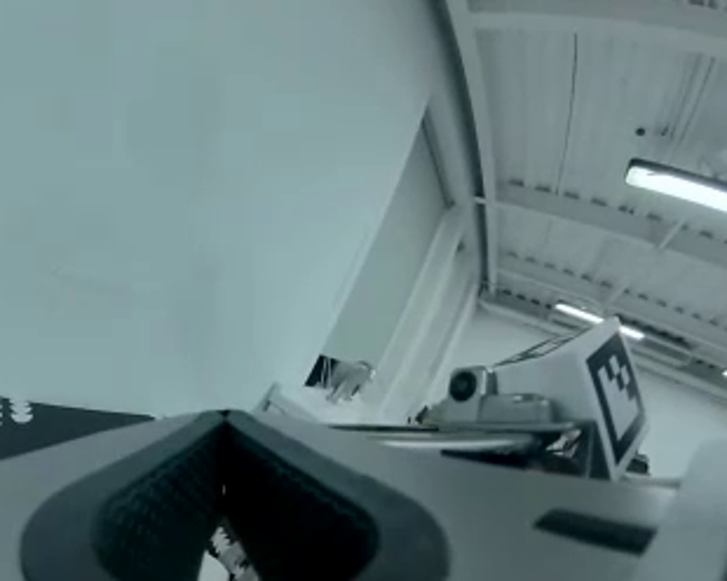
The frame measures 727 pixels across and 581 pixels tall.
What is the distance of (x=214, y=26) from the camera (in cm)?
64.3

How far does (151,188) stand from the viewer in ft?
2.029

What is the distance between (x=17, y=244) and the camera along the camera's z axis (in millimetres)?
391

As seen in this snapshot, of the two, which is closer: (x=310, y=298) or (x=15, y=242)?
(x=15, y=242)

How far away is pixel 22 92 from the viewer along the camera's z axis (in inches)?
12.75

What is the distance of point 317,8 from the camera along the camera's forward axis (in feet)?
3.225

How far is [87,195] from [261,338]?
2.484 feet

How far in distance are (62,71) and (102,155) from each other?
17.4 cm

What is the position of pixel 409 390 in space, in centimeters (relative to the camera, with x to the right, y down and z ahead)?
(54.2, 112.2, 422.5)

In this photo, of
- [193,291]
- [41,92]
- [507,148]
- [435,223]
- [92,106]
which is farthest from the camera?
[435,223]

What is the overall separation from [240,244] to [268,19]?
65.1cm

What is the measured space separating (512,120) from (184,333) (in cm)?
244.5

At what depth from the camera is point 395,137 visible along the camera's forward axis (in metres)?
1.731

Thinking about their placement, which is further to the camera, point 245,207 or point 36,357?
point 245,207

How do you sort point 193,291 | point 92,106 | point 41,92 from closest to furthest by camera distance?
point 41,92, point 92,106, point 193,291

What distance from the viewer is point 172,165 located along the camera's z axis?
0.651m

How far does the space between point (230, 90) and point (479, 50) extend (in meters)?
1.720

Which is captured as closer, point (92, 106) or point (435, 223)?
point (92, 106)

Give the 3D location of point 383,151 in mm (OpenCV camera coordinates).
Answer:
(119, -645, 1649)

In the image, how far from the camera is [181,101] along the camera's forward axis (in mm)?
626

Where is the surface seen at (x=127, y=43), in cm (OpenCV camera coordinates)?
(-40.9, -47.7, 46.7)

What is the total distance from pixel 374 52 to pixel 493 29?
2.276 ft

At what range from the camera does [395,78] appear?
160.8 cm
